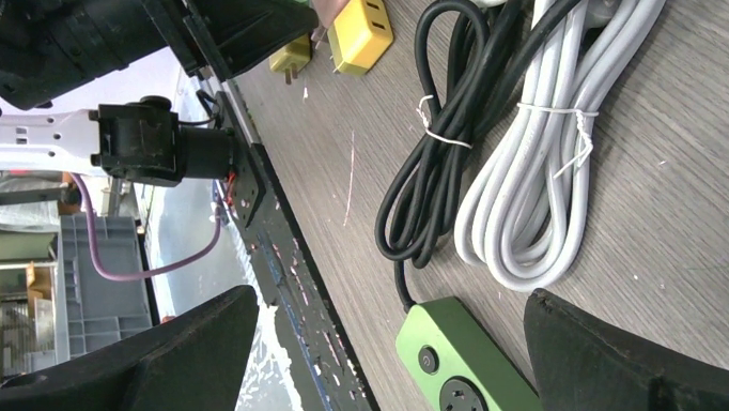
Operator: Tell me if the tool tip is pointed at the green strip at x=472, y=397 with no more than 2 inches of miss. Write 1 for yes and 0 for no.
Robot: 0
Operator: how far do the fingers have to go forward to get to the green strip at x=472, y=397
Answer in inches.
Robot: 0.4 inches
